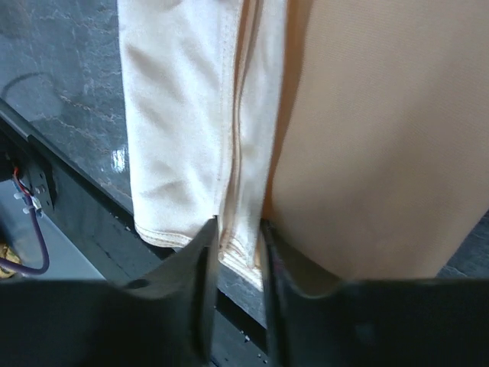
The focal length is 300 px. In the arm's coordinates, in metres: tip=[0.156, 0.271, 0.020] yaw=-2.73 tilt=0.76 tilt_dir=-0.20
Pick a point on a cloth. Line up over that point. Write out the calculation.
Cloth: at (350, 99)
Where the gripper would land: (239, 226)
Offset right in the picture ~ 0.045 m
Offset up in the picture ~ 0.065 m
Picture right, in the arm's axes = (cos(yaw), sin(yaw)) = (cos(-2.73), sin(-2.73)) = (-0.916, -0.400)
Picture up, in the arm's axes = (-sin(yaw), cos(yaw)) = (0.400, -0.916)
Move = offset right * picture right + offset up * picture up = 0.045 * (-0.916, -0.400) + 0.065 * (0.400, -0.916) = (-0.015, -0.078) m
New position = tip + move = (0.156, 0.271) + (-0.015, -0.078) = (0.141, 0.193) m
Length of the move = sqrt((-0.015)**2 + (-0.078)**2) = 0.079 m
Lined up already (within 0.02 m)? 0.079 >= 0.02, so no
